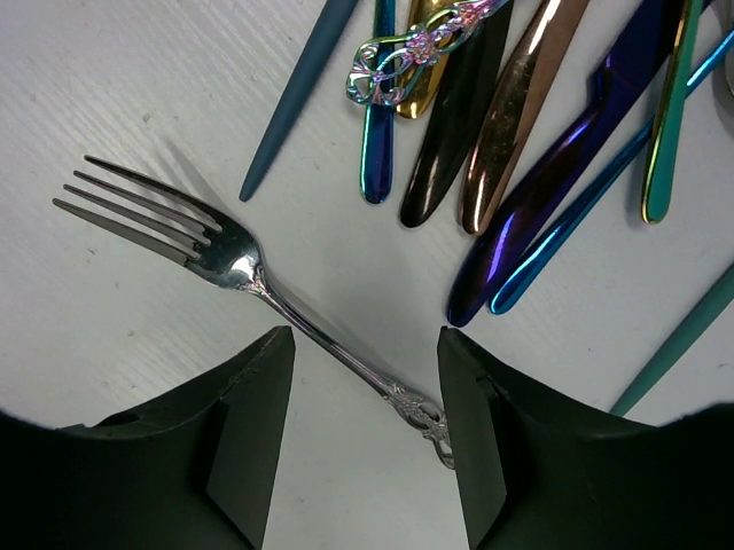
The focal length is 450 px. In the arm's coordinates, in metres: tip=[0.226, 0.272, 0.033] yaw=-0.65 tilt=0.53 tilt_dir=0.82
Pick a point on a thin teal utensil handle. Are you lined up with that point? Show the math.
Thin teal utensil handle: pixel (669, 117)
Going straight down, the gripper lands at: (359, 301)
Offset right in the image ~ 0.106 m
Offset up in the image ~ 0.068 m
Image right, in the arm's axes = (cos(yaw), sin(yaw)) = (cos(-0.65), sin(-0.65)) = (0.796, -0.605)
Image up, in the arm's axes = (-sin(yaw), cos(yaw)) = (0.605, 0.796)
Move = offset right * image right + offset up * image up = 0.106 * (0.796, -0.605) + 0.068 * (0.605, 0.796) = (0.126, -0.010) m
New position = tip + move = (0.226, 0.272) + (0.126, -0.010) = (0.352, 0.262) m
Distance to move = sqrt(0.126**2 + (-0.010)**2) = 0.126 m
Lined up (within 0.02 m)? 0.126 >= 0.02, so no
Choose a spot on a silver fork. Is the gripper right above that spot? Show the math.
Silver fork: pixel (212, 245)
Going straight down, the gripper lands at: (359, 301)
Offset right in the image ~ -0.053 m
Offset up in the image ~ 0.025 m
Image right, in the arm's axes = (cos(yaw), sin(yaw)) = (cos(-0.65), sin(-0.65)) = (0.796, -0.605)
Image up, in the arm's axes = (-sin(yaw), cos(yaw)) = (0.605, 0.796)
Move = offset right * image right + offset up * image up = -0.053 * (0.796, -0.605) + 0.025 * (0.605, 0.796) = (-0.027, 0.052) m
New position = tip + move = (0.226, 0.272) + (-0.027, 0.052) = (0.199, 0.324) m
Distance to move = sqrt((-0.027)**2 + 0.052**2) = 0.059 m
Lined up (within 0.02 m)? 0.059 >= 0.02, so no
